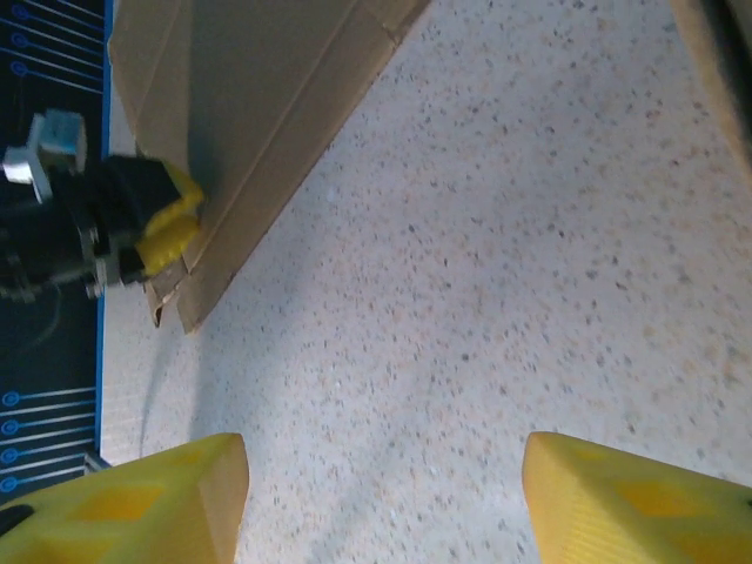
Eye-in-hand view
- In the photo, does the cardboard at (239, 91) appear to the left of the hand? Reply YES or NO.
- YES
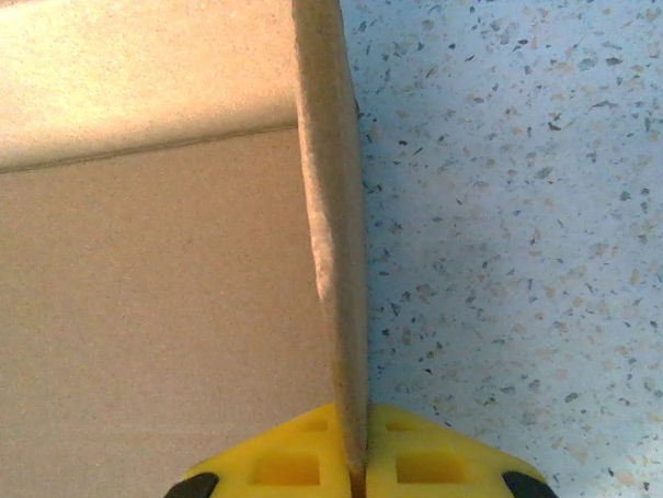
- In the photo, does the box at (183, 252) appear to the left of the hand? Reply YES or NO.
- YES
